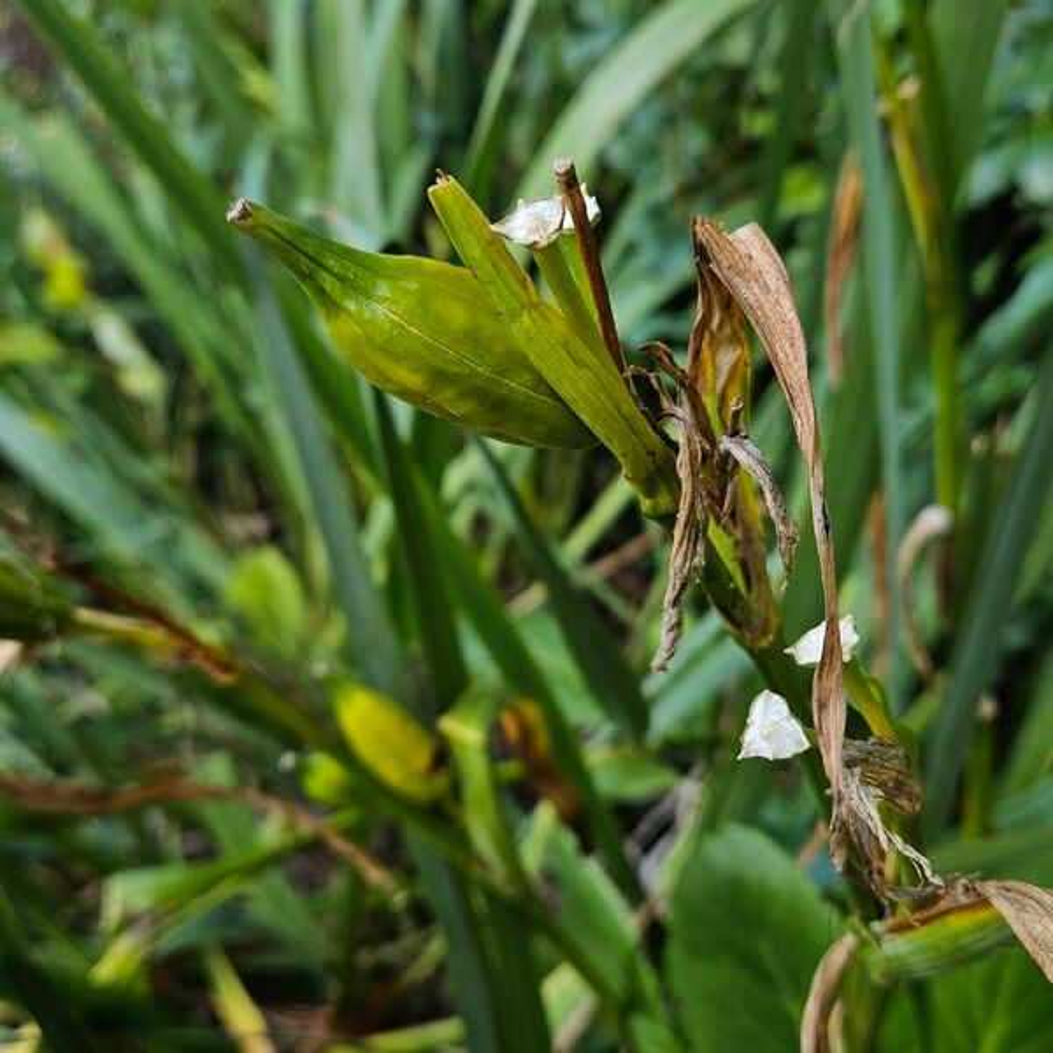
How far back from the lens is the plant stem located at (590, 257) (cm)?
It's 22.8 cm away.
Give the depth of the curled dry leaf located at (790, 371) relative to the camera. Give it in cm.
22.8 cm, roughly.
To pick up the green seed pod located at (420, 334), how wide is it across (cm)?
It's about 1.9 cm across.
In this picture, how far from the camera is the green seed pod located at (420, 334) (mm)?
It's about 234 mm away.
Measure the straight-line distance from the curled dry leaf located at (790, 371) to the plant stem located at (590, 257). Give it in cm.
Looks like 3.0 cm.
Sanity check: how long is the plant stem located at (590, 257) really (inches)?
Maybe 1.1 in.
